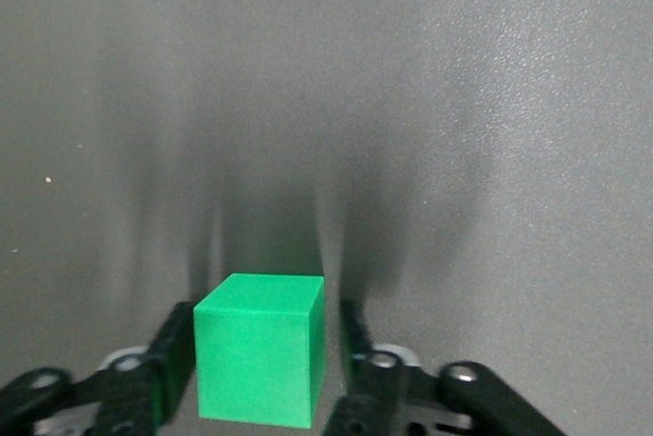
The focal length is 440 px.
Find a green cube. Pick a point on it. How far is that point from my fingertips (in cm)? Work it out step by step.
Where the fingertips would meet: pixel (268, 343), depth: about 16.4 cm
Green cube: pixel (261, 324), depth: about 12.2 cm
Ahead = object depth - fingertip depth = 12.2 - 16.4 = -4.2 cm
Right of the fingertips: about 0.1 cm
Down from the fingertips: about -2.1 cm
Total distance = sqrt(ahead^2 + right^2 + down^2) = sqrt((-4.2)^2 + 0.1^2 + (-2.1)^2) = 4.7 cm
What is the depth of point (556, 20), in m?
0.13
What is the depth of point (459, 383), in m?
0.10
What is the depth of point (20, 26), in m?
0.17
